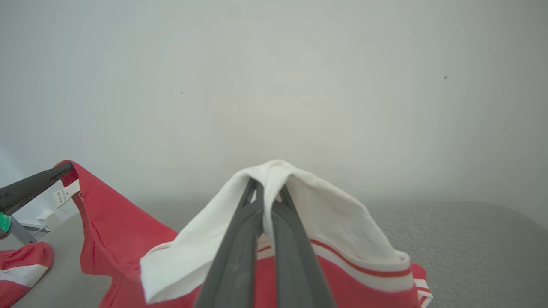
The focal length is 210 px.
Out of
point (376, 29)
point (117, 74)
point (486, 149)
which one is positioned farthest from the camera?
point (117, 74)

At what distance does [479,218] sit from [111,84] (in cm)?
87.9

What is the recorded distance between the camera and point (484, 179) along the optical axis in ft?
1.502

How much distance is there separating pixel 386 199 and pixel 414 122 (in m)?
0.201

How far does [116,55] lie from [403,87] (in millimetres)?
668

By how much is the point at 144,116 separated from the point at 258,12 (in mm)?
400

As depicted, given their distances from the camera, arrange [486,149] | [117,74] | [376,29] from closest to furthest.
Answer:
1. [376,29]
2. [486,149]
3. [117,74]

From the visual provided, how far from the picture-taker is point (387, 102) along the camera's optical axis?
1.410 ft

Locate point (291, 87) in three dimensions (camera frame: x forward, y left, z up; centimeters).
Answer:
(45.5, -3.8, 18.1)

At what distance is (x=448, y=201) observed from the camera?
0.500m

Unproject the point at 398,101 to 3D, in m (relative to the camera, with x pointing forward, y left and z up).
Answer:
(0.425, -0.254, 0.142)

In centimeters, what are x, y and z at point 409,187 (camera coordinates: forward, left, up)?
(50.7, -33.2, -4.1)

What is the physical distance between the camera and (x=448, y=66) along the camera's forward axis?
37.8cm

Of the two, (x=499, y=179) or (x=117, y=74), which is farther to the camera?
(x=117, y=74)

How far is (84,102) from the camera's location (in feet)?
1.935

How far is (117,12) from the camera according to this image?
1.494 feet

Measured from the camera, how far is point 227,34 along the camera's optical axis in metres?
0.432

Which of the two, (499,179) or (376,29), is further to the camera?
(499,179)

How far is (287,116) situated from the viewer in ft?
1.596

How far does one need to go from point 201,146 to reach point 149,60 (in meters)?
0.235

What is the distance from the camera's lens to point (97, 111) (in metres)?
0.595

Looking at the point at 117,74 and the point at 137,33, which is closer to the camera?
the point at 137,33

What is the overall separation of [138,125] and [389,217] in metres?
0.668
